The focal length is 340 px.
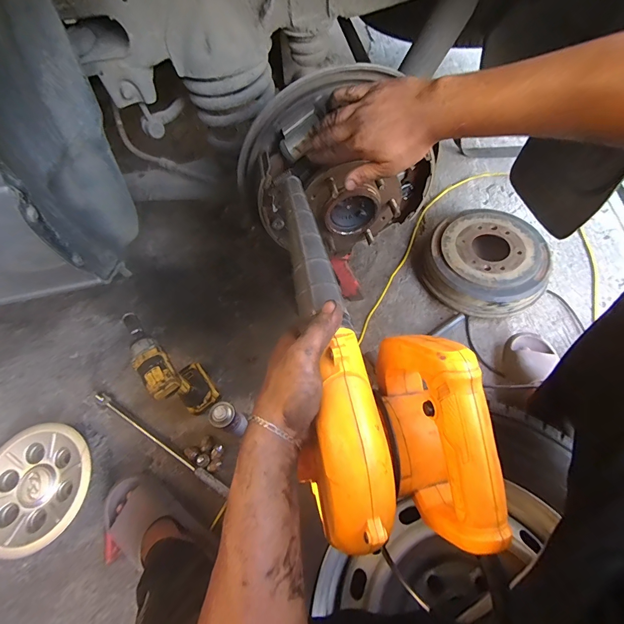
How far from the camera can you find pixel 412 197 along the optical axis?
59.9cm

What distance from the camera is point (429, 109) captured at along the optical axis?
344mm

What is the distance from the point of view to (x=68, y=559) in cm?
70.8

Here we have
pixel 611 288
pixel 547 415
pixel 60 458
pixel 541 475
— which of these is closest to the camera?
pixel 541 475

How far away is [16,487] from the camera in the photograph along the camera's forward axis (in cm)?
74.7

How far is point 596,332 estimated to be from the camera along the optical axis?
38.9 centimetres

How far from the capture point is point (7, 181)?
1.167ft

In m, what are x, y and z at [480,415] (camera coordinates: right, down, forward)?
(0.115, 0.070, 0.231)

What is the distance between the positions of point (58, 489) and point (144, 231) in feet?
2.562

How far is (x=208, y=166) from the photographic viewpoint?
749mm

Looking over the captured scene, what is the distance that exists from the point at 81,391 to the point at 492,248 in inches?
47.85

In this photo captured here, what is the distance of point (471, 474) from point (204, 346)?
2.600 feet

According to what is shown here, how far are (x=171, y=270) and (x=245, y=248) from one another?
0.233m

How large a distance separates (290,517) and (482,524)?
0.132 metres

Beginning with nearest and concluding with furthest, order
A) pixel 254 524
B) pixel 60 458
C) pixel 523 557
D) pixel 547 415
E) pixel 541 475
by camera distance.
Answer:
pixel 254 524 → pixel 523 557 → pixel 541 475 → pixel 547 415 → pixel 60 458

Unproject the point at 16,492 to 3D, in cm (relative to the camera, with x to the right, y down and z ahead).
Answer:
(-64.3, 39.2, 73.9)

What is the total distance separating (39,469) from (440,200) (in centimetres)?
130.9

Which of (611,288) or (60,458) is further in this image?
(611,288)

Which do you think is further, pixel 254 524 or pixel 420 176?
pixel 420 176

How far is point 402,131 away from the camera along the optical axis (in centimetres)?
37.1

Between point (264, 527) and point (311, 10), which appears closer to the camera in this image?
point (264, 527)

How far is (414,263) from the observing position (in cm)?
98.4

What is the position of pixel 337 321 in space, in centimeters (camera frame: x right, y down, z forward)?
(2.1, 0.8, 28.4)
